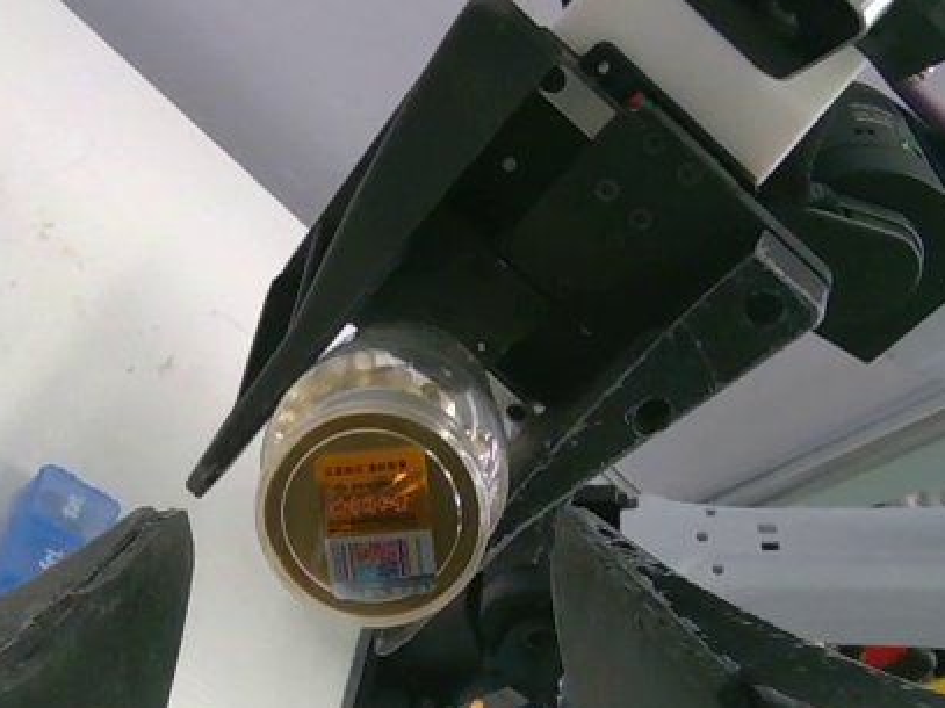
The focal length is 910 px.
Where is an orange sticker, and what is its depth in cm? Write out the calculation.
Pixel: (372, 488)
Opposite edges: (324, 497), (426, 487)
Apparent span = sqrt((426 - 324)^2 + (497 - 487)^2) = 102 px
True span: about 1.7 cm
Depth = focal length * true span / apparent span = 910 * 1.7 / 102 = 15.2 cm
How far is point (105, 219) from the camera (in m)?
0.516
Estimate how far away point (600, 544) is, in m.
0.119
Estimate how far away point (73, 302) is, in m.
0.470
